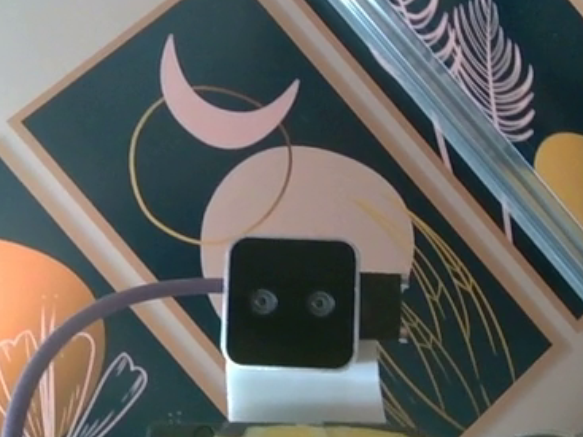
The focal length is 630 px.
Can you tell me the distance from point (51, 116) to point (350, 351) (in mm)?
611

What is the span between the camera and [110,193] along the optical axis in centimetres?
71.0

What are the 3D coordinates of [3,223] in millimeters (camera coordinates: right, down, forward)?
(-319, 5, 687)

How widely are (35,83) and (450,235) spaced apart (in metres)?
0.52

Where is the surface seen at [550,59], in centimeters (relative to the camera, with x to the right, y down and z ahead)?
(24.6, -15.0, 60.4)

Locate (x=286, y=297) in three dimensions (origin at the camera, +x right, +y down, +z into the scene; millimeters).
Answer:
(-2, 25, 197)

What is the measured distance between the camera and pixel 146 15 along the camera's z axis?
0.74 m

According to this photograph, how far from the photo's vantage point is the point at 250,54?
0.75 m

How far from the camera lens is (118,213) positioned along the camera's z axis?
709 mm

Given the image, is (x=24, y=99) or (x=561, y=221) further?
(x=561, y=221)

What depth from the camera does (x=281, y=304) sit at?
19.6 cm

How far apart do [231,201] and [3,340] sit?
0.29 meters

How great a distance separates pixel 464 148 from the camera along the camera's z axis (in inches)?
30.26

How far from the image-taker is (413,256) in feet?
2.48

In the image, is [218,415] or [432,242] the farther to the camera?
[432,242]

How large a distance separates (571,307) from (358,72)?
1.277 feet

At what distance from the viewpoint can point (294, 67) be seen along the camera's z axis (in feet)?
2.50

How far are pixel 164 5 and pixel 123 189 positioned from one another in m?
0.22

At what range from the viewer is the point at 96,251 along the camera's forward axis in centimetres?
70.0

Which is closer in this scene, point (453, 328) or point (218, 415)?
point (218, 415)

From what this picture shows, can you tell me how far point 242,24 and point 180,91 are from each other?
11.1 cm
